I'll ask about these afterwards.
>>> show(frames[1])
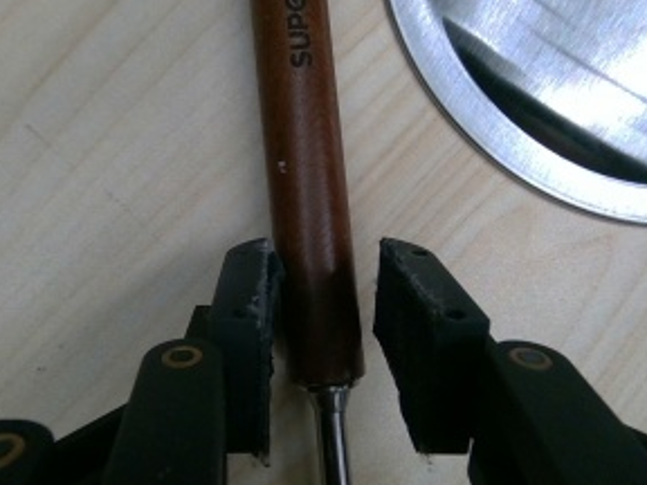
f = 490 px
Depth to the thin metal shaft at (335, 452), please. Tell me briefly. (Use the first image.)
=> 3.5 inches or so.
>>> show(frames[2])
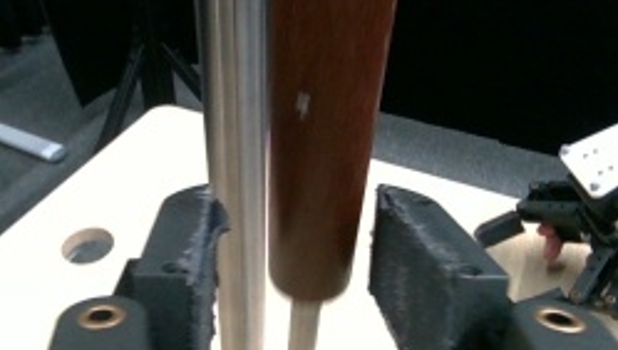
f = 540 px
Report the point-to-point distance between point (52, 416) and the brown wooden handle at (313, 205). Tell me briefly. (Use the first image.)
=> Estimated: 3.1 inches.
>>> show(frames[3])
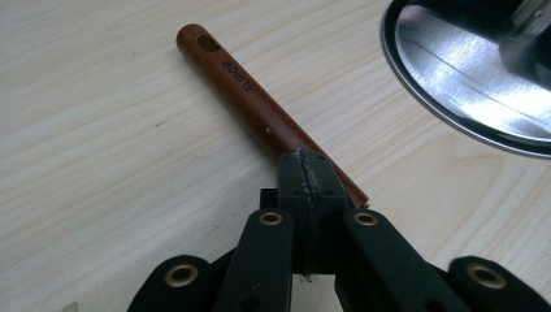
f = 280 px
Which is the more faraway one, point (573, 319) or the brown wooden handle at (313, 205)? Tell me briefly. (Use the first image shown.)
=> Point (573, 319) is farther.
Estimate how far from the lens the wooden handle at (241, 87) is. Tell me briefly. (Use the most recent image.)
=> Around 5.2 inches.
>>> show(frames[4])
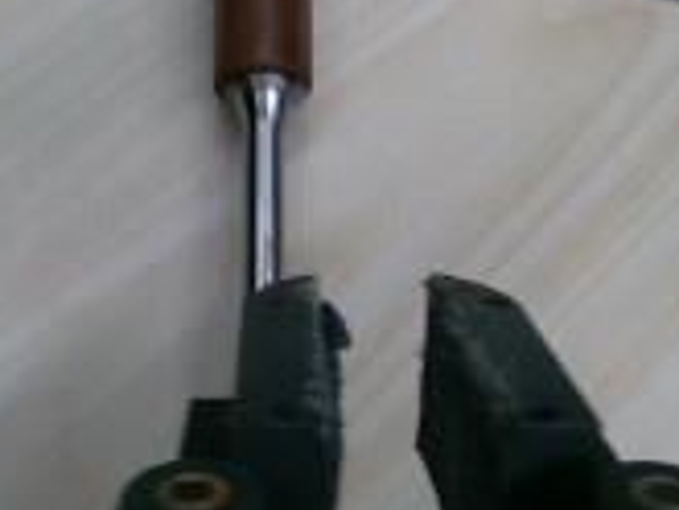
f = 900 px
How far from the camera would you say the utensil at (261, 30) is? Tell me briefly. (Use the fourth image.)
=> The utensil at (261, 30) sits about 6.1 inches away.
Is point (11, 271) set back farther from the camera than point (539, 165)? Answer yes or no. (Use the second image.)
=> No
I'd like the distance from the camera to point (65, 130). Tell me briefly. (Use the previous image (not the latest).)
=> It's roughly 5.2 inches from the lens.
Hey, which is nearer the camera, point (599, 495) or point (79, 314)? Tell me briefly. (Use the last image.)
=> Point (599, 495) is closer to the camera.
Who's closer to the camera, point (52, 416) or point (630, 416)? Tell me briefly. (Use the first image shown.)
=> Point (52, 416) is nearer the lens.
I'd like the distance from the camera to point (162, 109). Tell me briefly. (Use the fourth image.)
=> 6.5 inches.
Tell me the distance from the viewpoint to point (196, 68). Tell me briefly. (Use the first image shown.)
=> Approximately 4.7 inches.
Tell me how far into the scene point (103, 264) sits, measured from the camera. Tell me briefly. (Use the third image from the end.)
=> 18.5 inches, roughly.
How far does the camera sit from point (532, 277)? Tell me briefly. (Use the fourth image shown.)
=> Its depth is about 6.5 inches.
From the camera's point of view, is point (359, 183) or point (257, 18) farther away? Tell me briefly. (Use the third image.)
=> I'd go with point (257, 18).
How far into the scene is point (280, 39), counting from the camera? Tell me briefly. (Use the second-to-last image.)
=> Estimated at 6.6 inches.
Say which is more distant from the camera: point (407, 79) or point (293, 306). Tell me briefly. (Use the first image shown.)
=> Probably point (407, 79).
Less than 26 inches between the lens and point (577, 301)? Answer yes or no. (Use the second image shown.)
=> Yes
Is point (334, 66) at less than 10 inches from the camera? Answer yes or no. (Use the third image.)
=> Yes
